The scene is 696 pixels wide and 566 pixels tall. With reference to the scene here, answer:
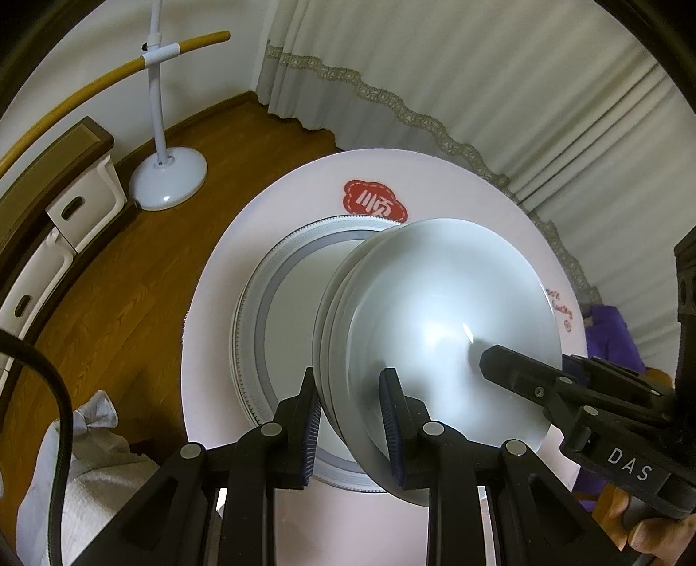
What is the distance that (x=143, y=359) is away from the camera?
2.470 feet

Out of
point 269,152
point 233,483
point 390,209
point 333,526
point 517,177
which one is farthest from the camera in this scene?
point 269,152

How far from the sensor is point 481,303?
0.153 metres

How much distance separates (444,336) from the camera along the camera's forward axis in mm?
152

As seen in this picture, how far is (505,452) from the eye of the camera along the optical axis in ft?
0.192

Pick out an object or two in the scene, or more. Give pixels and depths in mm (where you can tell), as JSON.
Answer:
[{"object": "round white table", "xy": [482, 205], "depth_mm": 393}, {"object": "white cloth bag", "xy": [83, 476]}, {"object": "white lamp stand", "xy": [170, 178], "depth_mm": 963}, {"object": "large grey-rimmed plate", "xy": [278, 307], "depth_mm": 211}]

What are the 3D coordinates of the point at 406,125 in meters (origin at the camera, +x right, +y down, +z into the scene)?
(0.257, -0.714, 1.089)

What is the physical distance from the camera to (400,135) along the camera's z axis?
1.145 metres

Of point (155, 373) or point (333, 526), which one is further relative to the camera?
point (155, 373)

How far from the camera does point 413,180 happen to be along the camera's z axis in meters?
0.378

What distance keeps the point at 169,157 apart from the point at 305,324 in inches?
47.79

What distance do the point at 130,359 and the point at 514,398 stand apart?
1078mm

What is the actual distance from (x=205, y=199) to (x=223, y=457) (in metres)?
1.226

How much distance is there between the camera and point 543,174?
0.855 m

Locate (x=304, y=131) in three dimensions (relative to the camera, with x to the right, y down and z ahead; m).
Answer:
(-0.249, -0.879, 1.415)

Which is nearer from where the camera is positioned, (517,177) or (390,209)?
(390,209)

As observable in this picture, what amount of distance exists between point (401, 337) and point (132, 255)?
116.8 cm

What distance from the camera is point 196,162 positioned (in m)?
1.052
